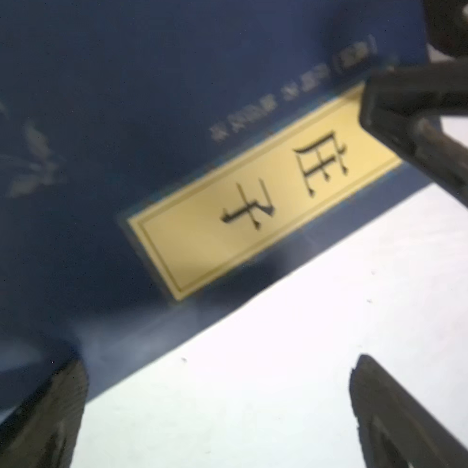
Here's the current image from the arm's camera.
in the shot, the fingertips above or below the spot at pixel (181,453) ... Above
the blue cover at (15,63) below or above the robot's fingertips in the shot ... Above
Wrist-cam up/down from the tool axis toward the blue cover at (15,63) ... Up
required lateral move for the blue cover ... Left
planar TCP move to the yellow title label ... 0.7 centimetres to the right, 4.1 centimetres up
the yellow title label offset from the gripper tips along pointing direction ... 2.1 centimetres
